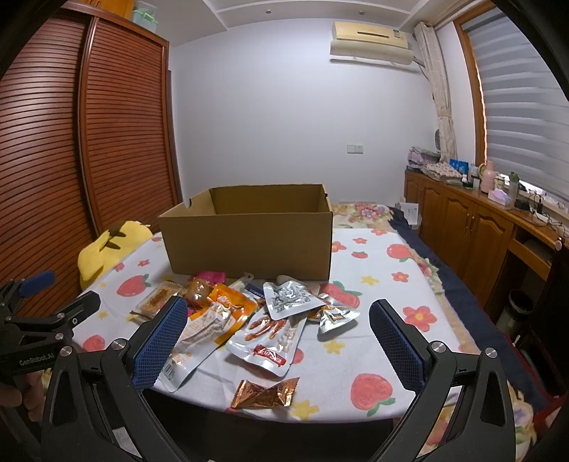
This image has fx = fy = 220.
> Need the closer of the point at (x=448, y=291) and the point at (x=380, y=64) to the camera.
the point at (x=448, y=291)
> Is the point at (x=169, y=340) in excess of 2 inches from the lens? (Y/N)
Y
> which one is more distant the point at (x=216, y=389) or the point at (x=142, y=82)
the point at (x=142, y=82)
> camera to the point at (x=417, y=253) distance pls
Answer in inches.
35.7 inches
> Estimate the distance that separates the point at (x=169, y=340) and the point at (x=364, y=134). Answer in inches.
93.7 inches
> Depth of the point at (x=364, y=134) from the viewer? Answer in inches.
77.8 inches
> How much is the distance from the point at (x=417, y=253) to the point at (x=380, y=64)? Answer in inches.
81.7 inches
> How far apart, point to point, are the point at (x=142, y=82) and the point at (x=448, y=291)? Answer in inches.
72.3 inches
